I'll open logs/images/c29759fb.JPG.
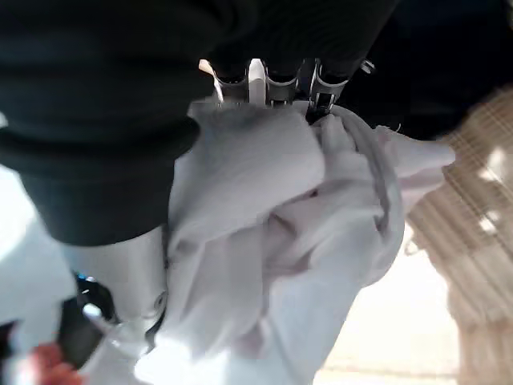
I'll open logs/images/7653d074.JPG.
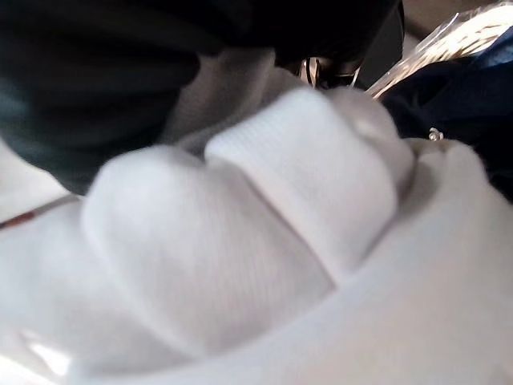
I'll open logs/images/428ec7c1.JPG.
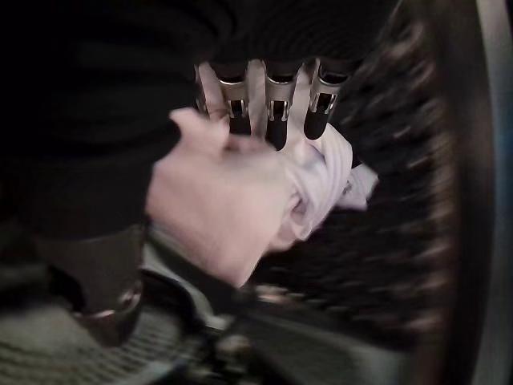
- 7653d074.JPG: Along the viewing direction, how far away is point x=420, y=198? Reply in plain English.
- Roughly 6.2 centimeters.
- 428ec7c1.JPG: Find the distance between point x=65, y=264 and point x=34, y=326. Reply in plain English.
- Close to 6.0 centimeters.
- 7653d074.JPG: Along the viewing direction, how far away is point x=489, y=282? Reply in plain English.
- 6.0 centimeters from the camera.
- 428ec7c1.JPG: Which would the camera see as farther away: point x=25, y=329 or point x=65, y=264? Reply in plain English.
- Looks like point x=25, y=329.
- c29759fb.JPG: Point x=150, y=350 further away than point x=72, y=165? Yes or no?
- yes
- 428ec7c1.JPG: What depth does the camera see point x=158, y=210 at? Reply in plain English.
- I'd say 10.2 centimeters.
